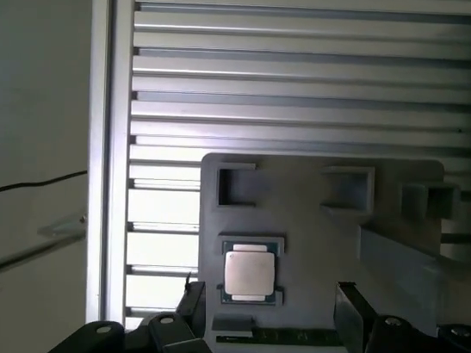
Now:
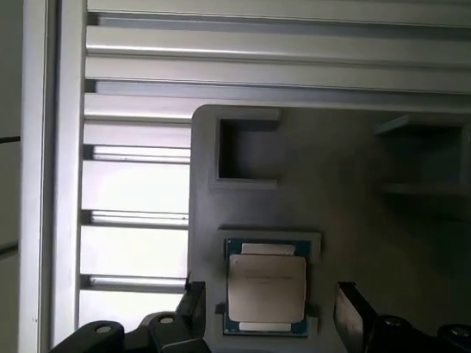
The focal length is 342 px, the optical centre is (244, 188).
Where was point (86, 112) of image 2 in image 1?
[131, 157]
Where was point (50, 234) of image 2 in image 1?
[106, 238]
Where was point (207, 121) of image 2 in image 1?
[211, 167]
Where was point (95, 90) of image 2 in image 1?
[136, 142]
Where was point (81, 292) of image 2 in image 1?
[127, 276]
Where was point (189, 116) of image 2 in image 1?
[200, 160]
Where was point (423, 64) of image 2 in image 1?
[354, 125]
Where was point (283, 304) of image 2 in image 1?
[260, 283]
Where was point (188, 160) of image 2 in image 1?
[198, 189]
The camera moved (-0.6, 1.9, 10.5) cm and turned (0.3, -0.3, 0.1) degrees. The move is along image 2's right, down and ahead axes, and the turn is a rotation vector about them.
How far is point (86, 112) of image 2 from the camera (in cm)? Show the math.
In image 1: (131, 157)
Lens distortion: small
Corrected for the turn = (131, 157) rotated by (-0.3, 0.3, -0.1) degrees = (133, 159)
Disparity in x = 133 - 86 = 47 px
Pixels from centre = 133 - 244 = -111 px
Depth = (focal length * move right - pixels from centre * move ahead) / disparity = (342 * (-0.6) - (-111) * 10.5) / 47 = (-205.2 - (-1165.5)) / 47 = 960.3 / 47 = 20.4 cm
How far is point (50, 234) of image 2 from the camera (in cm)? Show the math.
In image 1: (106, 238)
Lens distortion: small
Corrected for the turn = (106, 238) rotated by (-0.3, 0.3, -0.1) degrees = (108, 240)
Disparity in x = 108 - 50 = 58 px
Pixels from centre = 108 - 244 = -136 px
Depth = (focal length * move right - pixels from centre * move ahead) / disparity = (342 * (-0.6) - (-136) * 10.5) / 58 = (-205.2 - (-1428)) / 58 = 1222.8 / 58 = 21.1 cm
